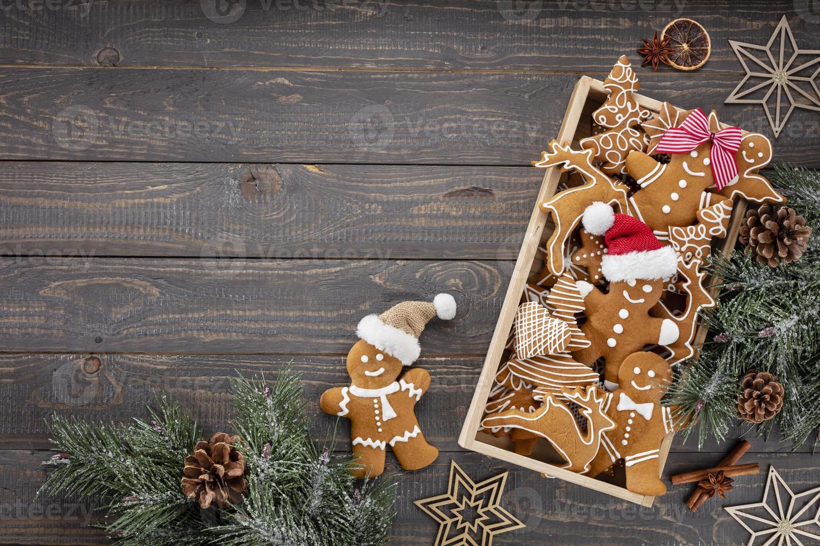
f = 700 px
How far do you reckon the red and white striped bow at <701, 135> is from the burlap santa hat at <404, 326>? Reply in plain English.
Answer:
Measured point to point, the red and white striped bow at <701, 135> and the burlap santa hat at <404, 326> are 0.320 metres apart.
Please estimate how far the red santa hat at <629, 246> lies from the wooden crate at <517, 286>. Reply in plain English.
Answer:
The distance of the red santa hat at <629, 246> from the wooden crate at <517, 286> is about 0.103 metres.
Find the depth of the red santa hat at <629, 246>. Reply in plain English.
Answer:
Seen from the camera, the red santa hat at <629, 246> lies at a depth of 0.617 metres.
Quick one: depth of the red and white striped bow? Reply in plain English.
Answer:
The red and white striped bow sits 0.635 metres from the camera.
